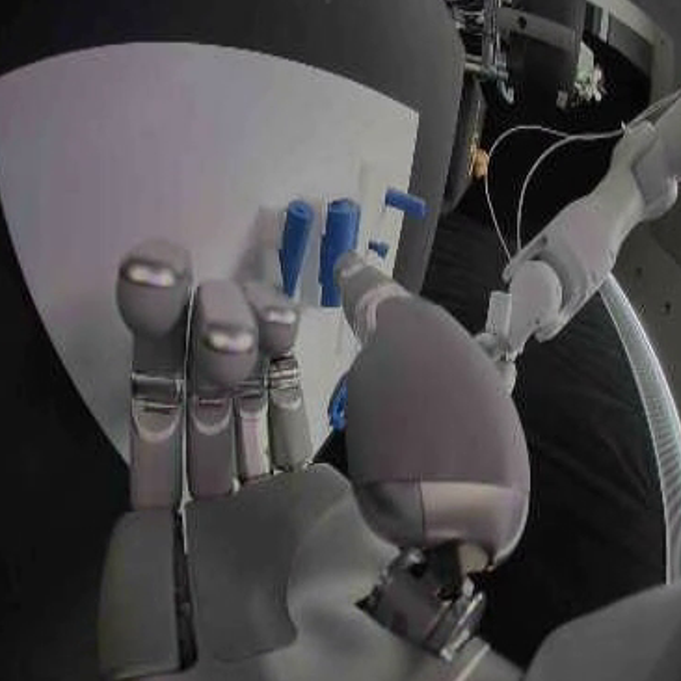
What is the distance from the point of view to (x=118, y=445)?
0.301ft

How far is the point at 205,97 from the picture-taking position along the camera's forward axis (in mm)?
74

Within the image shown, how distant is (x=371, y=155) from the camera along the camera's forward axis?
0.670ft

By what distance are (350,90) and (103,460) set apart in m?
0.247

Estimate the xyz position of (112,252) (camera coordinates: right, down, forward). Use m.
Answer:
(-0.085, -0.026, 0.066)

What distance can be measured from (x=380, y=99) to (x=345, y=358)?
0.803 feet

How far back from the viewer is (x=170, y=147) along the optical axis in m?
0.071

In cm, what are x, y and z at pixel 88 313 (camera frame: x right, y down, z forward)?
(-9.6, -0.7, 6.4)

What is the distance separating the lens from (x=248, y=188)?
11.3 cm

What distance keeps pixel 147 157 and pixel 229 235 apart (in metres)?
0.053

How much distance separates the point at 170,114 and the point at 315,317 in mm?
169

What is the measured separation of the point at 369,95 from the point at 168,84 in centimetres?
16.8

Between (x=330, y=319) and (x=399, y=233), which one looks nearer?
(x=330, y=319)

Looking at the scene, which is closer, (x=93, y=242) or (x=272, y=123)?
(x=93, y=242)

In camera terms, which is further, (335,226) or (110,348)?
(335,226)

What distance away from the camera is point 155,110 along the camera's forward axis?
0.060 metres

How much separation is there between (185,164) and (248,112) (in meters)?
0.039

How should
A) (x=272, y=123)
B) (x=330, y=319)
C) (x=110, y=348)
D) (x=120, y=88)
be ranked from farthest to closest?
(x=330, y=319) > (x=272, y=123) > (x=110, y=348) > (x=120, y=88)

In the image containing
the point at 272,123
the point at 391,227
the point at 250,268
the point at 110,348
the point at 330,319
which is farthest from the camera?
the point at 391,227

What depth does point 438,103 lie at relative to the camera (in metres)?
0.344

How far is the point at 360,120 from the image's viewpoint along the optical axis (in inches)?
6.73

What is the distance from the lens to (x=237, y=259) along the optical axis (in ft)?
0.409

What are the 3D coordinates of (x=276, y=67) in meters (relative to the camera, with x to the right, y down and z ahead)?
(-0.030, -0.112, 0.095)
